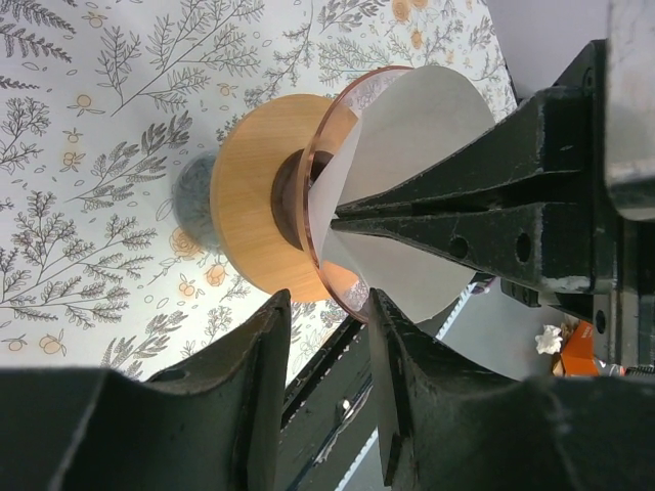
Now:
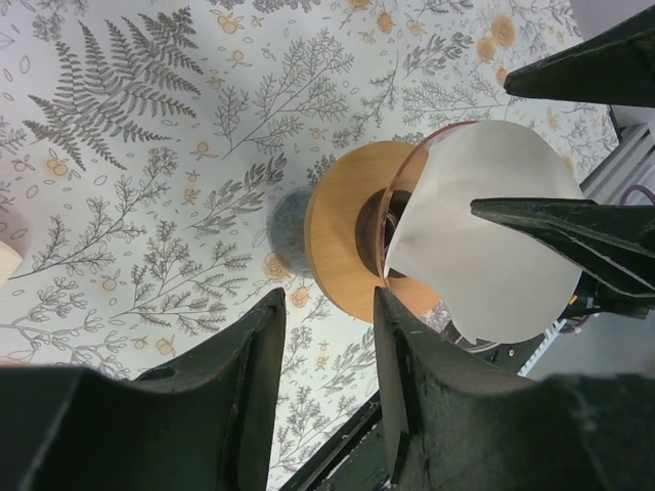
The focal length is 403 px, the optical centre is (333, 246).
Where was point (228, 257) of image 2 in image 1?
[127, 233]
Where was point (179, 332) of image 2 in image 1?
[70, 326]
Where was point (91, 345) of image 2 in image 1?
out of view
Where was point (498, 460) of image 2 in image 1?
on the gripper
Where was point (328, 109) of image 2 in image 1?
[237, 63]
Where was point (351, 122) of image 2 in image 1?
[264, 78]
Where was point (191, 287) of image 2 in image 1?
[82, 272]
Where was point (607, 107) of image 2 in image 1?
[508, 78]
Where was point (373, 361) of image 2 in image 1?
[298, 337]
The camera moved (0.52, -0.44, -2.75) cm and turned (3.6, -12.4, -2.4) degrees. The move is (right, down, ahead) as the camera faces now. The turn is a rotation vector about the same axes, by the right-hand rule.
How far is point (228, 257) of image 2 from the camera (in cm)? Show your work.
Match in image 1: (127, 233)
Lens distortion: small
With the camera's turn undone = (127, 233) rotated by (-3.6, 12.4, 2.4) degrees = (228, 252)
Shift in y = 252 - 257 = -5 px, too small to triangulate
Depth ≈ 35.6 cm
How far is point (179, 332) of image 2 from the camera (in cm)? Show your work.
Match in image 1: (70, 326)
Lens distortion: small
With the camera's turn undone = (70, 326) rotated by (-3.6, 12.4, 2.4) degrees = (175, 334)
Shift in x = 175 - 179 = -4 px, too small to triangulate
Depth ≈ 34.0 cm
